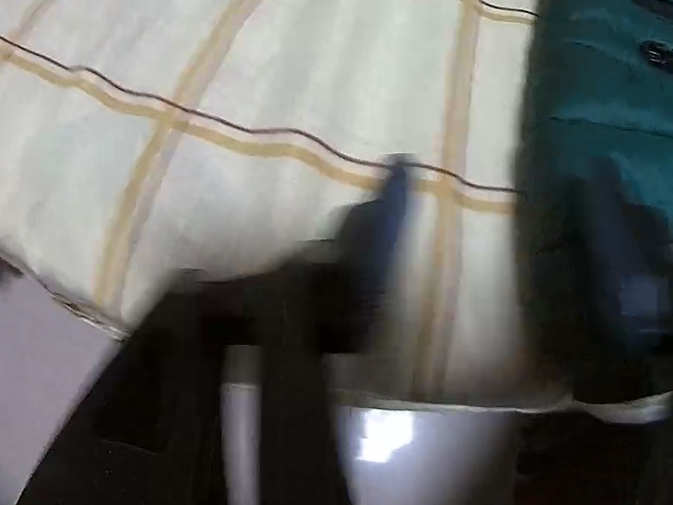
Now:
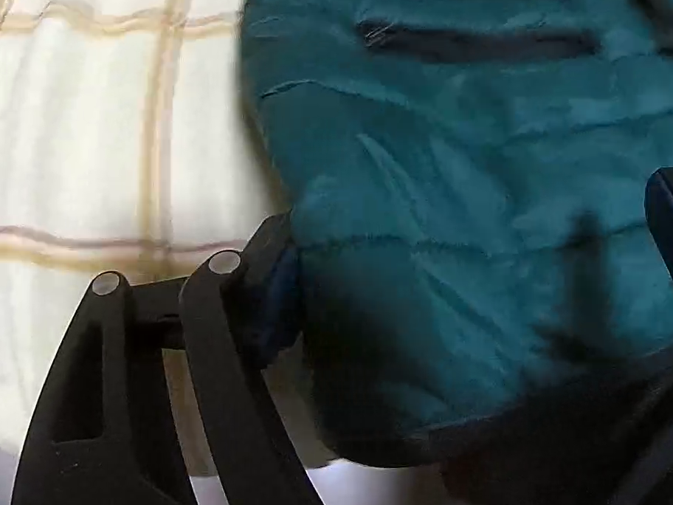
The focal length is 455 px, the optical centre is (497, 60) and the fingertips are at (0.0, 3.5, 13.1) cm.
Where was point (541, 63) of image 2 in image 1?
out of view
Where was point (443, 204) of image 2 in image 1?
out of view
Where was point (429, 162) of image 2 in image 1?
out of view
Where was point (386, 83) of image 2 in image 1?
[666, 93]
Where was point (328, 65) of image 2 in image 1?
[624, 70]
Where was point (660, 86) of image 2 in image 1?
out of view
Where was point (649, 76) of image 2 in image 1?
out of view
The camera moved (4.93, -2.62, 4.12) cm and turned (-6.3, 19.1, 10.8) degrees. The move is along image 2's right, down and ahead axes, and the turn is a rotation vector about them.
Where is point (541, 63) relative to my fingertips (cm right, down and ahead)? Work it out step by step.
Same point in image 1: out of view, so can't triangulate
Depth by eye: about 19.4 cm
Right of the camera = (x - centre x) * depth / focal length = (541 - 497) * 19.4 / 455 = 1.9 cm
Down from the camera = (y - centre y) * depth / focal length = (63 - 60) * 19.4 / 455 = 0.1 cm
From the fingertips = (right, down, depth) - fingertips = (1.9, 0.1, 19.4) - (0.0, 3.5, 13.1) = (1.9, -3.4, 6.3) cm
If I closed now, would that point be between the fingertips? no
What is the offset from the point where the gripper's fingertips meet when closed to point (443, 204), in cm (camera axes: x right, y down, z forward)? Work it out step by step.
Same point in image 1: out of view, so can't triangulate
Depth by eye: about 12.8 cm
Right of the camera: about -1.6 cm
Down from the camera: about 4.2 cm
From the fingertips = (right, down, depth) - fingertips = (-1.6, 4.2, 12.8) - (0.0, 3.5, 13.1) = (-1.6, 0.7, -0.3) cm
If I closed now, would that point be between the fingertips? yes
